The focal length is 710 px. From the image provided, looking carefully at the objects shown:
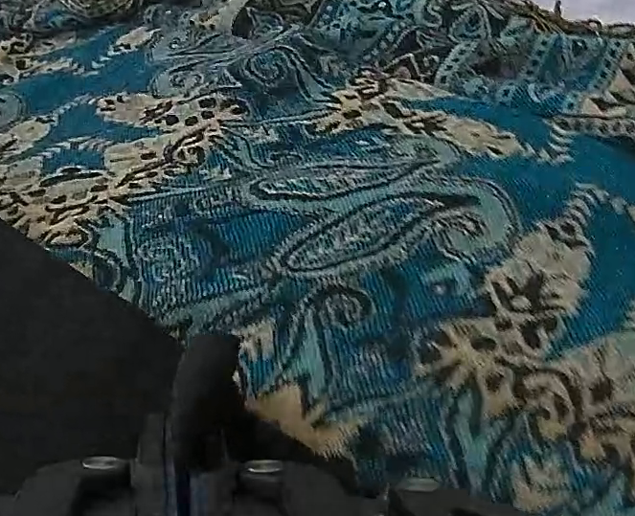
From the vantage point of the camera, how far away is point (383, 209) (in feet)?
0.738

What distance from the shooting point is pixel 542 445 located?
15.7 cm

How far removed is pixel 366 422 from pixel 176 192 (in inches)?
4.62

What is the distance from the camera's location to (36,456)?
164 mm

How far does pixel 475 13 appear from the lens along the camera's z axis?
1.096ft

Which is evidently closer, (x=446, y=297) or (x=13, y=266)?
(x=446, y=297)

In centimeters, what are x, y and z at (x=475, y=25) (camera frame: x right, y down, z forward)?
(7.9, -11.0, 32.8)

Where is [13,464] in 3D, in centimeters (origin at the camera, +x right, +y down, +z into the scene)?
(-7.4, 5.3, 16.2)

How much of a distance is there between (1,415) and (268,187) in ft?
0.374

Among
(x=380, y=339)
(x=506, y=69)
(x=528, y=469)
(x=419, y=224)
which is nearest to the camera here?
(x=528, y=469)

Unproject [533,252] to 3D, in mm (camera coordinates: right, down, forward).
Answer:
(64, -2, 204)

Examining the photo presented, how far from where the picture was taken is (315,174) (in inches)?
9.51

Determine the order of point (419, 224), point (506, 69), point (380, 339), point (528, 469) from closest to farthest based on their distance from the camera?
point (528, 469), point (380, 339), point (419, 224), point (506, 69)

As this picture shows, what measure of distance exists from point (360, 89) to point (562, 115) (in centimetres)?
8.3

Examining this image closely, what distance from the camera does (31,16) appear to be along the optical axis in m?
0.392

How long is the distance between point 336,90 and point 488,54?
0.238ft

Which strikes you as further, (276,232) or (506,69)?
(506,69)

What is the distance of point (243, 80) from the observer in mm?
290

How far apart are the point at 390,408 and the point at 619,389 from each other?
58mm

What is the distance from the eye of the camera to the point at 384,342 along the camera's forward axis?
18.6 cm

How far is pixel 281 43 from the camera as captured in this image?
0.301 m

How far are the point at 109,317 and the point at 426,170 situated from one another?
11.2 centimetres
